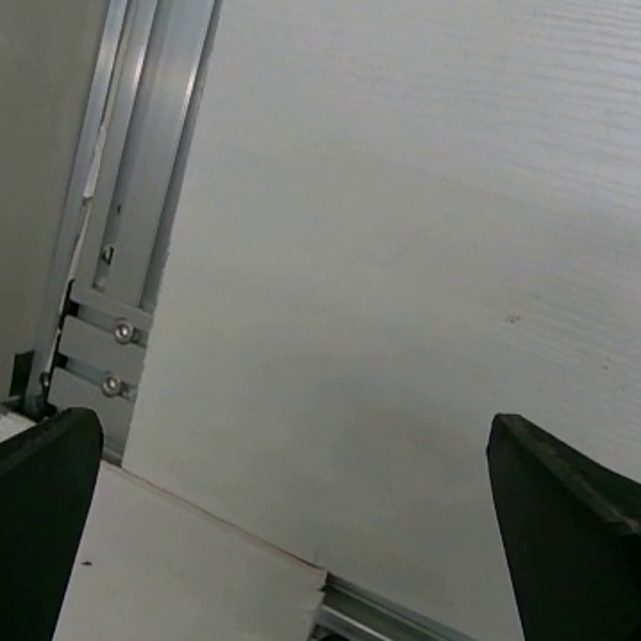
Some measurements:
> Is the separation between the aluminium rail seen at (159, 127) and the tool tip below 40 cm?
Yes.
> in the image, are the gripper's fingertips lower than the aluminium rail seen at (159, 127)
Yes.
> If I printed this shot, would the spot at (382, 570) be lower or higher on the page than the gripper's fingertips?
Lower.
